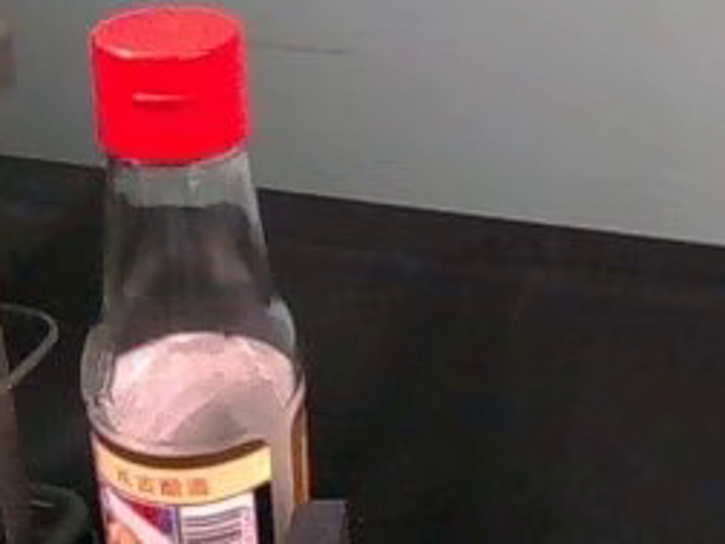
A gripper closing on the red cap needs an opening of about 0.03 m.
